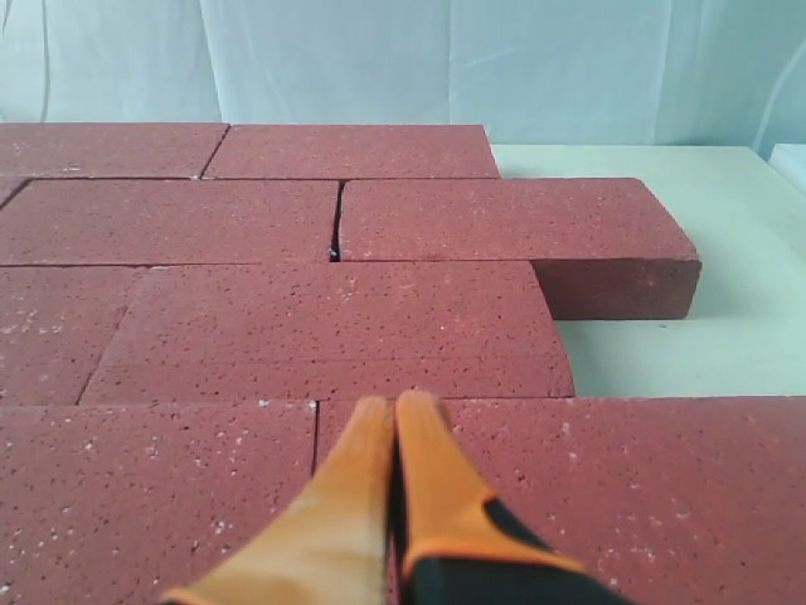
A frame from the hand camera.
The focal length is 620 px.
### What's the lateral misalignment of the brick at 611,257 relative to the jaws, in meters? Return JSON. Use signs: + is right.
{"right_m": 0.137}

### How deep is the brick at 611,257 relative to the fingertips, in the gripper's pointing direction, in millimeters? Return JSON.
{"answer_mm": 271}

